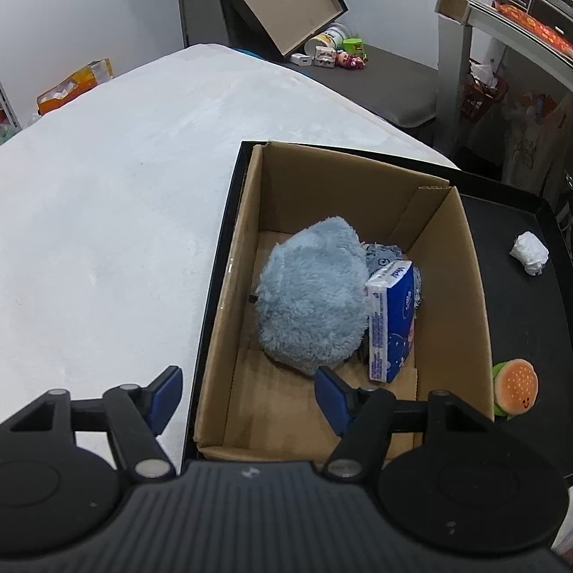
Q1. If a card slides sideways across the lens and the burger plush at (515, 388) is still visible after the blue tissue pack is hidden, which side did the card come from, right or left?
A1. Left

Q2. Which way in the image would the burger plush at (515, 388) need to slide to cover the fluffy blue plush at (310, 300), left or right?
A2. Left

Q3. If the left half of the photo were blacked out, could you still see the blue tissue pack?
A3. Yes

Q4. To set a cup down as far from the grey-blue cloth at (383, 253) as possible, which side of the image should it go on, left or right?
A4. Left

